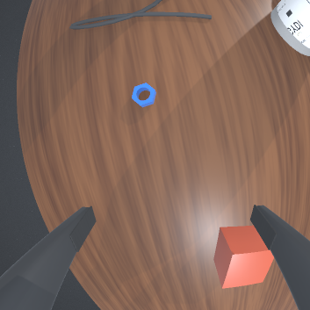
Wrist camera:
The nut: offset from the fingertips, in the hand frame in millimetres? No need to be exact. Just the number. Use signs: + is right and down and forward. [-25, -77, 49]
